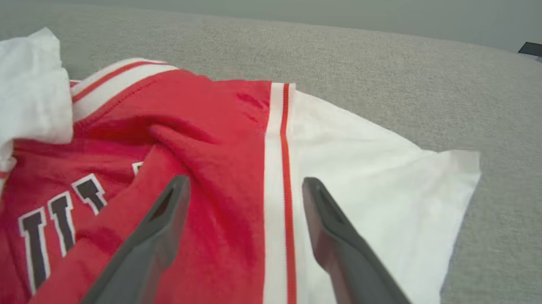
<question>Find the distance between the spot at pixel (x=131, y=67) and the spot at pixel (x=18, y=163). I need it in centimetres. Number only.</question>
<answer>8.3</answer>
<question>How much more distant than the spot at pixel (x=25, y=106) is the spot at pixel (x=131, y=67) (centimetres)? Number only.</question>
<answer>3.8</answer>
<question>Need to know how much deeper the spot at pixel (x=455, y=233) is than the spot at pixel (x=28, y=153). I need it in centimetres. Number only.</question>
<answer>2.4</answer>
<question>Depth to the spot at pixel (x=249, y=222), please. I need it in centimetres. Number only.</question>
<answer>12.1</answer>
<question>From where this photo was taken, how far away is the spot at pixel (x=88, y=196) (centimetres)? Number only.</question>
<answer>13.2</answer>
